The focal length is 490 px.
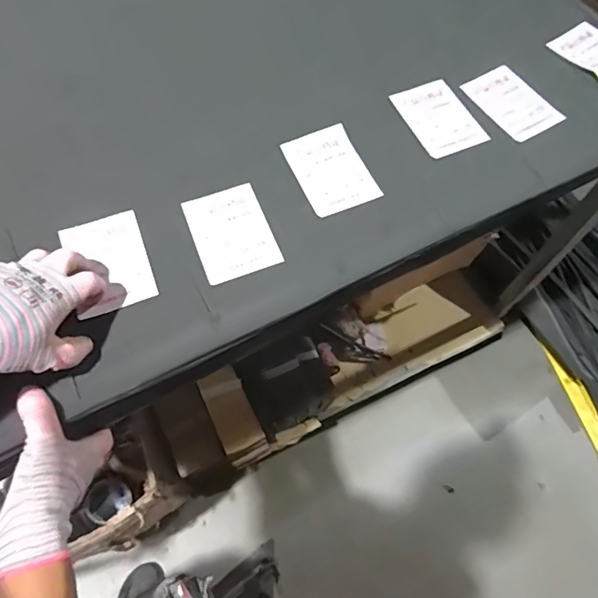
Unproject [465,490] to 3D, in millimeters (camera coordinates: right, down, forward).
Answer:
(404, 466, 1205)

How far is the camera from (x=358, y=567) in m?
1.159

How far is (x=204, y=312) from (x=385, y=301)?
829 millimetres

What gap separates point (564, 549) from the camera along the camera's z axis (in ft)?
3.452

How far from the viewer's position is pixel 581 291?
1320mm

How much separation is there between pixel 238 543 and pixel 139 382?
879mm

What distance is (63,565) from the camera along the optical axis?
358mm

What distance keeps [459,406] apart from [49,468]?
1131 mm

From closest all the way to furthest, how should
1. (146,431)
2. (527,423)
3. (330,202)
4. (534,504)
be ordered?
(330,202), (146,431), (534,504), (527,423)

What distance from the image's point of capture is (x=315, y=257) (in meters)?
0.492

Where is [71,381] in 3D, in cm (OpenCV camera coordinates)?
(-19.9, 7.2, 43.2)

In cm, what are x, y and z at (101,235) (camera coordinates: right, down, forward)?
(-19.9, -6.5, 50.0)

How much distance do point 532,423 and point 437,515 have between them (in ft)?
1.132

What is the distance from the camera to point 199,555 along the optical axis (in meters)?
1.131

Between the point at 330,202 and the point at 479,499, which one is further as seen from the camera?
the point at 479,499

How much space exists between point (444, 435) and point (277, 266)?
3.206 feet

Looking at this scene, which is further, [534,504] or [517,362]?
[517,362]

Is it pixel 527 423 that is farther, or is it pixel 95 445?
pixel 527 423

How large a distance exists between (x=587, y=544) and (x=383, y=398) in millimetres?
541

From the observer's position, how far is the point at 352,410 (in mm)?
1283

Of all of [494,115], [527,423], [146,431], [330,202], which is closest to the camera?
[330,202]

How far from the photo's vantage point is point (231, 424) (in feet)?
2.918

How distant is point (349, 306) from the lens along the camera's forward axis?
115.2 centimetres
